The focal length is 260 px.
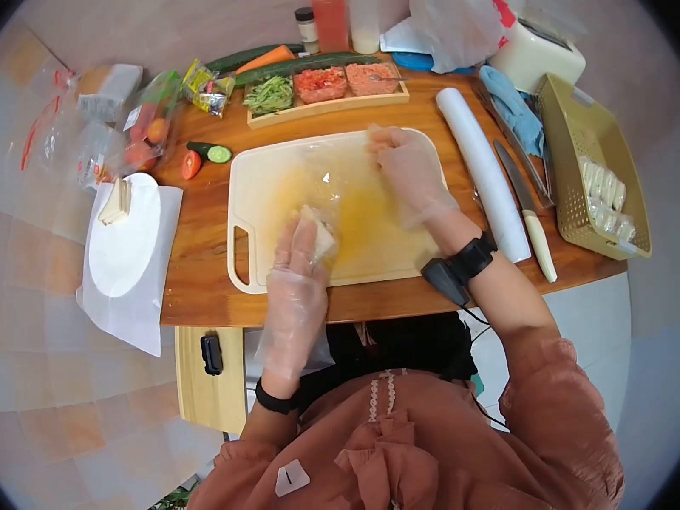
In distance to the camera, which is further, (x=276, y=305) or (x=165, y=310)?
(x=165, y=310)

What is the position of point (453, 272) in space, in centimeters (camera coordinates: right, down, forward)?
(14.0, 2.1, 30.2)

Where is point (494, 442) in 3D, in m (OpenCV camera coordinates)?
(0.133, 0.158, 0.150)

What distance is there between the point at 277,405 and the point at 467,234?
12.30 inches

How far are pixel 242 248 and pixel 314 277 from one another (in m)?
0.137

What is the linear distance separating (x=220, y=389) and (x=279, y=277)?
1.761ft

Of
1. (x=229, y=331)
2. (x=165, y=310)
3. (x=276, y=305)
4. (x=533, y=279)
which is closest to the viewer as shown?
(x=276, y=305)

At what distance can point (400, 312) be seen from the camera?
0.337m

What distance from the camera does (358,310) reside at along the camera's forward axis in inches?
13.38

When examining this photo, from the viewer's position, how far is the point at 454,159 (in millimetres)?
370

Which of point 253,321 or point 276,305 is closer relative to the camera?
point 276,305

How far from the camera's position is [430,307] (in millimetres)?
339

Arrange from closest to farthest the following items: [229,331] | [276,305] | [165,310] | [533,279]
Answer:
[276,305] < [533,279] < [165,310] < [229,331]

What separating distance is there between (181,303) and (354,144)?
1.215ft

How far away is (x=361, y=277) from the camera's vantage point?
0.343 metres

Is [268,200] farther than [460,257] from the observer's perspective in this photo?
Yes

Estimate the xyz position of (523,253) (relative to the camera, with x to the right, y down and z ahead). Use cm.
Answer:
(25.3, -0.3, 29.6)

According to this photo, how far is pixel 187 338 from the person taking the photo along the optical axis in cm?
63.6

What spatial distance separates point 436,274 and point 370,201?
5.30 inches

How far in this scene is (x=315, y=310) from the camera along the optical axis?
289mm

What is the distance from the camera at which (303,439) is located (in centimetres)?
22.5

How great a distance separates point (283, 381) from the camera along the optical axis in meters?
0.280

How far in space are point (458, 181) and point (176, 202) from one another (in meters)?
0.460
